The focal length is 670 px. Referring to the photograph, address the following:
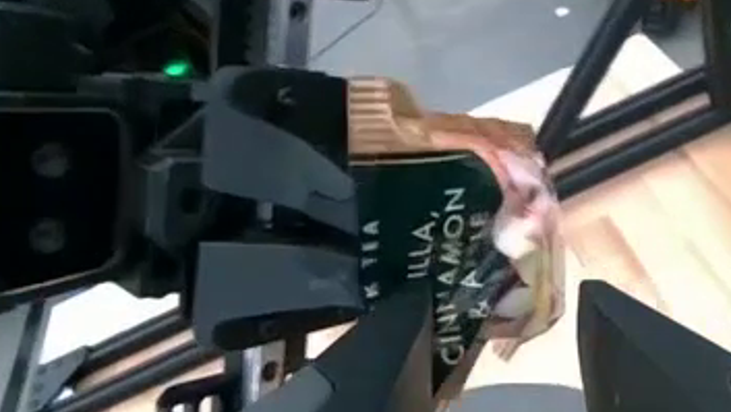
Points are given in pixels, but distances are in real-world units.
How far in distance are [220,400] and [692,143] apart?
532 millimetres

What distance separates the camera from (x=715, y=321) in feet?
1.54

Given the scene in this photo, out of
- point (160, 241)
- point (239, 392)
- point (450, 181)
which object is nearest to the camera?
point (450, 181)

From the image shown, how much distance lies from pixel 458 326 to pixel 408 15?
2.80m

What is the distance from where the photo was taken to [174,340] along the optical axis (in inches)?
27.37

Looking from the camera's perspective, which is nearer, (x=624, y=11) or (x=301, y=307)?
(x=301, y=307)

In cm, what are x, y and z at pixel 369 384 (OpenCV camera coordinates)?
(0.1, 1.9, 7.1)

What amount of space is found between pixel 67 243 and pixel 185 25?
12.2 centimetres

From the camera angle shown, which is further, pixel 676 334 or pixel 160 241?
pixel 160 241

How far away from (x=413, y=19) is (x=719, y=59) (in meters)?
2.31

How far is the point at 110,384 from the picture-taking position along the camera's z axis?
0.68 metres

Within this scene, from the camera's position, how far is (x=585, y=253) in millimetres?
563

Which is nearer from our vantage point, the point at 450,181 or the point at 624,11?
the point at 450,181

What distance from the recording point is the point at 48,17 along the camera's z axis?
168 mm

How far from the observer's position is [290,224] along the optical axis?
181mm

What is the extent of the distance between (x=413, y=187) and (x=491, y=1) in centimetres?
265.5

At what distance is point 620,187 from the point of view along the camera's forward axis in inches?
23.37

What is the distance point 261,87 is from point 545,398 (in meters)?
0.40

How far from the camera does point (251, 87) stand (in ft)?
0.52

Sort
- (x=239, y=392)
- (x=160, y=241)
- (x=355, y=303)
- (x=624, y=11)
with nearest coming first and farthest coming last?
(x=355, y=303)
(x=160, y=241)
(x=239, y=392)
(x=624, y=11)

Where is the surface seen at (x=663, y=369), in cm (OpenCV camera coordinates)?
(3.3, 1.8, 7.0)

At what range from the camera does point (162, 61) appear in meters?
0.27

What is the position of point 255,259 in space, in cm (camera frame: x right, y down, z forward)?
(-2.6, 1.3, 16.5)
